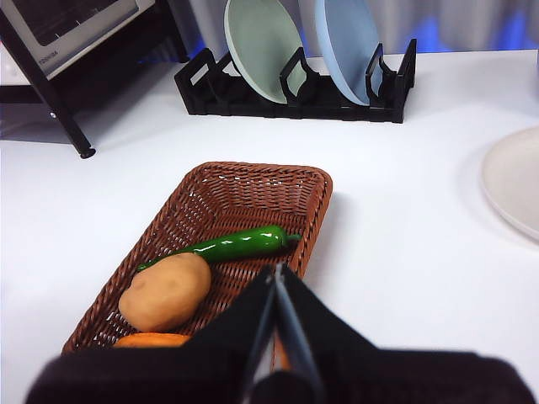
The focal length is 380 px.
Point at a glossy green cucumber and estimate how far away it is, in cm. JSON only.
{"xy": [226, 246], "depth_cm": 41.9}
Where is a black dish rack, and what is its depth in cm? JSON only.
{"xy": [316, 91], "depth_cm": 67.5}
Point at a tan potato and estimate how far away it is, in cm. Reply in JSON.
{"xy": [166, 291], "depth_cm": 35.7}
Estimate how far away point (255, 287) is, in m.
0.108
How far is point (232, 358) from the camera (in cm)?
6.2
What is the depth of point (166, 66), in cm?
93.3
